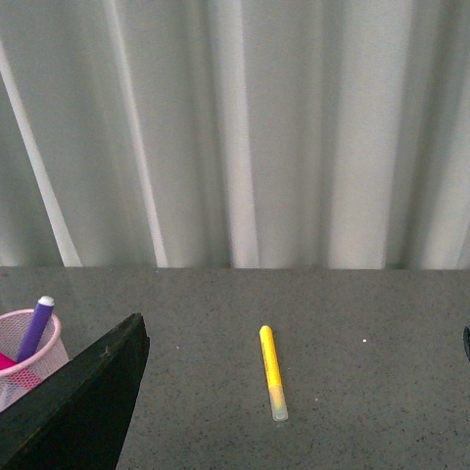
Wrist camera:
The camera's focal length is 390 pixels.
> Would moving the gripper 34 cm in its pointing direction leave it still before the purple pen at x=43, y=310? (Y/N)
N
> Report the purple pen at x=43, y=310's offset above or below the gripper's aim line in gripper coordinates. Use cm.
down: 18.2
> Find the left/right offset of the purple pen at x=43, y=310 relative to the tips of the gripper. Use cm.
left: 23.1
